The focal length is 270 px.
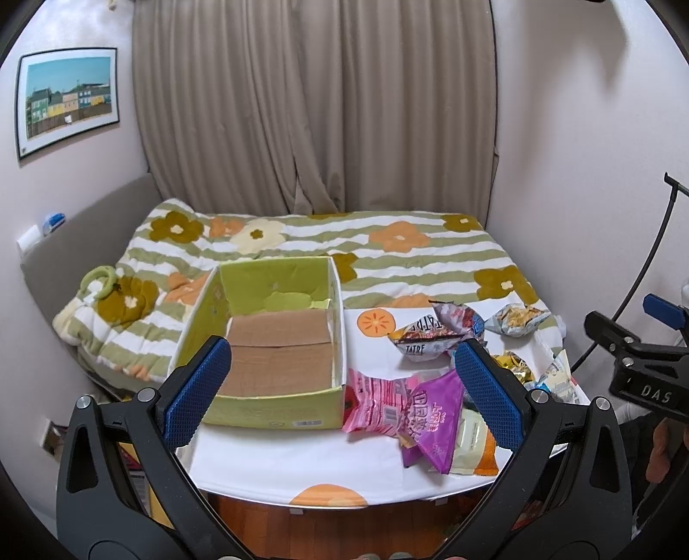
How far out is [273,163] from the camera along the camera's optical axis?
1.371m

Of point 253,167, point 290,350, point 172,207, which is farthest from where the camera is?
point 253,167

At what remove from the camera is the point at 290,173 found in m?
1.420

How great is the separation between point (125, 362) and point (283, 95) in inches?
54.56

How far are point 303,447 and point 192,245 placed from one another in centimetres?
110.5

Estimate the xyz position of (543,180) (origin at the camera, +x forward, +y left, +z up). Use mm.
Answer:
(884, -880, 367)

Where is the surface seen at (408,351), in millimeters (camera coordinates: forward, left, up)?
(414, -107, -145)

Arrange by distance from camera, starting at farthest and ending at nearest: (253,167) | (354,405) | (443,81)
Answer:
(253,167), (443,81), (354,405)

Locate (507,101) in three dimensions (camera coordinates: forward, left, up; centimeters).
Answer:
(101.1, -86.9, 86.0)

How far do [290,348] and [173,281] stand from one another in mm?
743

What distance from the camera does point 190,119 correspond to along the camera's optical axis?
46.84 inches

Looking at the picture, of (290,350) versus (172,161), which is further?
(172,161)

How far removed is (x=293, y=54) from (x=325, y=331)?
4.323ft

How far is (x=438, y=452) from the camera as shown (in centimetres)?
23.3

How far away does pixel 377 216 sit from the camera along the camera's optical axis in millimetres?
1378

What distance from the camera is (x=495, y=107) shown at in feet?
3.631

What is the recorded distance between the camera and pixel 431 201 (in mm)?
1546

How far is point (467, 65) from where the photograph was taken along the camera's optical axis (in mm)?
1021

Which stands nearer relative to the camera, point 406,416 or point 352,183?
point 406,416

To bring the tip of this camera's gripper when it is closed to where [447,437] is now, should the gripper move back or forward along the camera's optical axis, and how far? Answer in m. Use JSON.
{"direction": "forward", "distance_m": 0.114}

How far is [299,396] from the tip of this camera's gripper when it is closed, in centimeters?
20.4

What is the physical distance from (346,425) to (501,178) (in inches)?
56.87

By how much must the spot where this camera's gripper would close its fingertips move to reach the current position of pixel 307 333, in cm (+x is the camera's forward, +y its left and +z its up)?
(38.8, 7.3, -10.6)

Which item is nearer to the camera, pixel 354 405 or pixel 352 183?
pixel 354 405

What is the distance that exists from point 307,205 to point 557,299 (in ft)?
4.539

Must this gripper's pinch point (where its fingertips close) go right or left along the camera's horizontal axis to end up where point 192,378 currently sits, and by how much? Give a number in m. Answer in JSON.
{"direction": "left", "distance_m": 0.055}

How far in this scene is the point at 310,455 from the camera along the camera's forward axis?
0.314m
